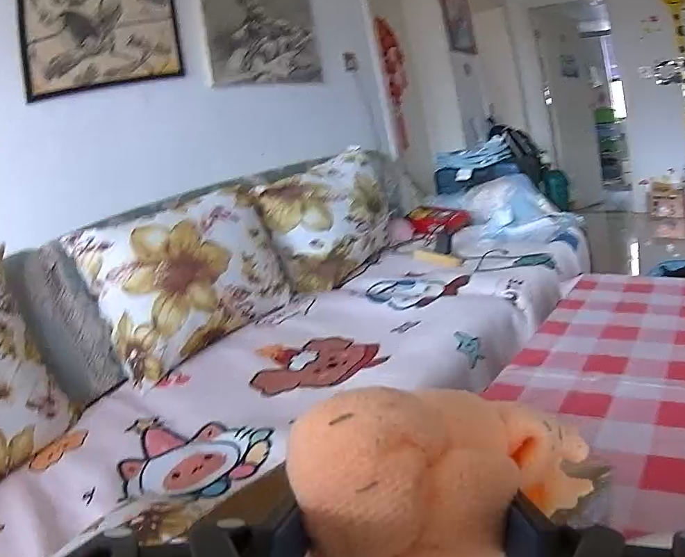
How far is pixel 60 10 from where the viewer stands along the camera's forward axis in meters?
1.138

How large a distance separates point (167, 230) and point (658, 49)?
3.895 metres

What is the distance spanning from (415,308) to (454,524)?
1115 mm

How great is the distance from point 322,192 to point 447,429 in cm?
141.9

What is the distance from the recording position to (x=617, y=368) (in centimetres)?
56.0

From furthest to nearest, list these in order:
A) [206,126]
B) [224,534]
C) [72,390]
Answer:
[206,126] > [72,390] > [224,534]

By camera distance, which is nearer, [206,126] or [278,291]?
[278,291]

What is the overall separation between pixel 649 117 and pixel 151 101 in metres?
3.635

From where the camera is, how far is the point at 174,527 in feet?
1.528

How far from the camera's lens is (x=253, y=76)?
1714mm

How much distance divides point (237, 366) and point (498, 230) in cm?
108.1

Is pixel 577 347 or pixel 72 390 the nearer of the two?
pixel 577 347

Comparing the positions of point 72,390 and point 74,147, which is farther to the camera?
point 74,147

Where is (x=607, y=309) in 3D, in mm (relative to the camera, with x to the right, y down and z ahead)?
(419, 37, 753)

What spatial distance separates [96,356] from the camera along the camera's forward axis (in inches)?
42.81

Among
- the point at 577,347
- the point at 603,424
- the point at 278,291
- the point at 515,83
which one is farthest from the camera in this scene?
the point at 515,83

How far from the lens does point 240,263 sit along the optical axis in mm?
1240

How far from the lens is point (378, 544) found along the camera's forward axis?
103mm

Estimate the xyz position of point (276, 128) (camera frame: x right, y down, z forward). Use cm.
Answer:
(-24.2, -54.2, 180.7)

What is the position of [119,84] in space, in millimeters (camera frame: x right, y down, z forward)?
(-639, -574, 1321)

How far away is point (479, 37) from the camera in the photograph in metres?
3.494

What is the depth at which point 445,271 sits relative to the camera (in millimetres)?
1454

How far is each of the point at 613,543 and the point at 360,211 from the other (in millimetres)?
1522
